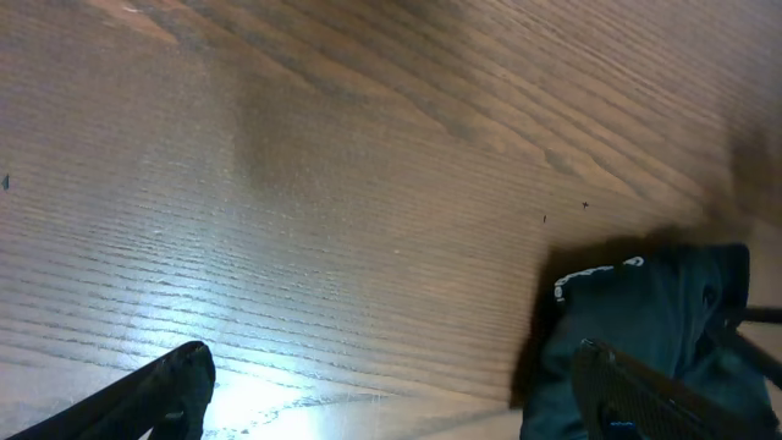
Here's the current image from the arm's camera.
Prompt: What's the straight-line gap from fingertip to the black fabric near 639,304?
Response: 25.3 cm

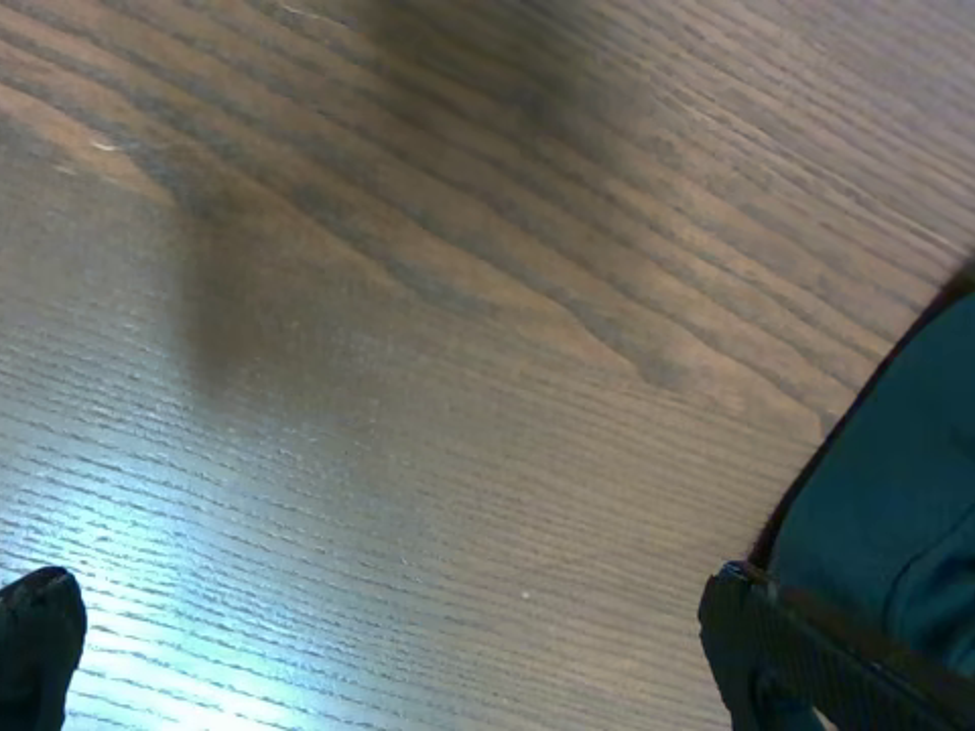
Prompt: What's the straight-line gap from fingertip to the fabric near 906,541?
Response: 25.2 cm

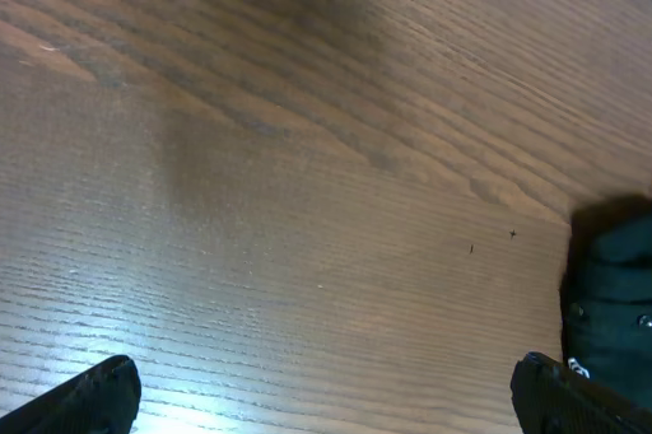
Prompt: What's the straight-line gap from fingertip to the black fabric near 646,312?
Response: 30.6 cm

